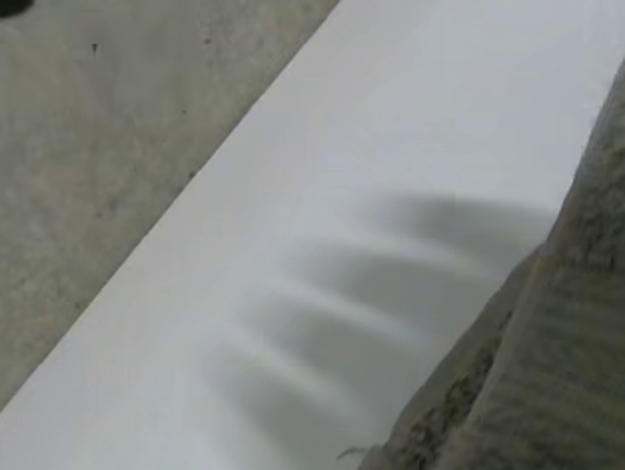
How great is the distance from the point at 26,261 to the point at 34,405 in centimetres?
9.2

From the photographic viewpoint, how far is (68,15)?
1.553 feet

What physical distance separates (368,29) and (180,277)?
19.0cm

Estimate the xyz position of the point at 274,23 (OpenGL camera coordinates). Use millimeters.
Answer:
(-26, 144, -528)

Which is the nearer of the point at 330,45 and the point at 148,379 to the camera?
the point at 148,379

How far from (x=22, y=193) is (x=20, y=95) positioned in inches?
2.30

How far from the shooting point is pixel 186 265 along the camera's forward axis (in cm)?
40.7

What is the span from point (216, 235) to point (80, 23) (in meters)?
0.174

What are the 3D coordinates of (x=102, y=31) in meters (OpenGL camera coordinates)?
(-0.129, 0.126, -0.483)

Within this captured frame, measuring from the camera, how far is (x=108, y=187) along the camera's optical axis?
494mm

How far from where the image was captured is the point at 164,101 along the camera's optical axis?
1.650 ft

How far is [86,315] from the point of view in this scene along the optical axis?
47.8cm

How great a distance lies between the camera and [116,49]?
19.18 inches

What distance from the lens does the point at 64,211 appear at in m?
0.485

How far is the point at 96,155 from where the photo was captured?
1.606ft

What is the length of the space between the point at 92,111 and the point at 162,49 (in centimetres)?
6.0

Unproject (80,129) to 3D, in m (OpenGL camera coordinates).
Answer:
(-0.143, 0.065, -0.484)

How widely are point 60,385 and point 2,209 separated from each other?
11.8 centimetres

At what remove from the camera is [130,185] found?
0.500 metres
